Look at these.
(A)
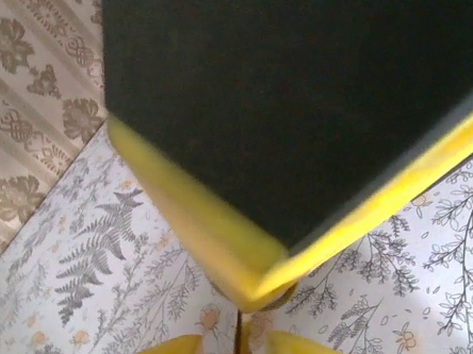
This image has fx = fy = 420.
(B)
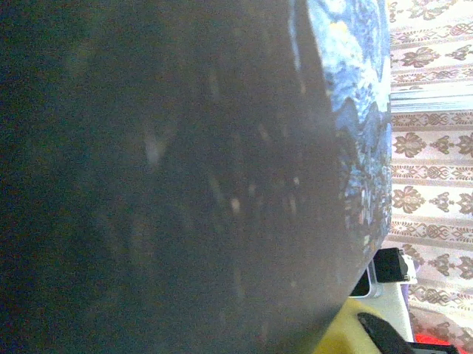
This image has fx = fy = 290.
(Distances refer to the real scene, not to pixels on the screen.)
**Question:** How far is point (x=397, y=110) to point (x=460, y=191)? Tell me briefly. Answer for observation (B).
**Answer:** 9.7 in

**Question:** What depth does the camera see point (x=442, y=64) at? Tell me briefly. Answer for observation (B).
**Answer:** 24.4 in.

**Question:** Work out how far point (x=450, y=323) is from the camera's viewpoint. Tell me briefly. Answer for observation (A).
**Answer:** 8.7 in from the camera.

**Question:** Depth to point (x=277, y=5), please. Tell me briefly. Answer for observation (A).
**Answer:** Estimated at 1.6 in.

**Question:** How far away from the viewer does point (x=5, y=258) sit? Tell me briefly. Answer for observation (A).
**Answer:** Maybe 19.8 in.

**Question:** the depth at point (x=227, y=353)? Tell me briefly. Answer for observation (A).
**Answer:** Roughly 10.8 in from the viewpoint.

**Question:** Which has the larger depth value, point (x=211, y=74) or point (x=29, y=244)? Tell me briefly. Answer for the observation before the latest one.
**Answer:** Point (x=29, y=244) lies farther out.

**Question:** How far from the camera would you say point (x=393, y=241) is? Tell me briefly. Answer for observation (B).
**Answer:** Roughly 26.7 in.

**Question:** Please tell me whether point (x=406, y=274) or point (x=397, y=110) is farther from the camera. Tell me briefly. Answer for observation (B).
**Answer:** My answer is point (x=397, y=110).

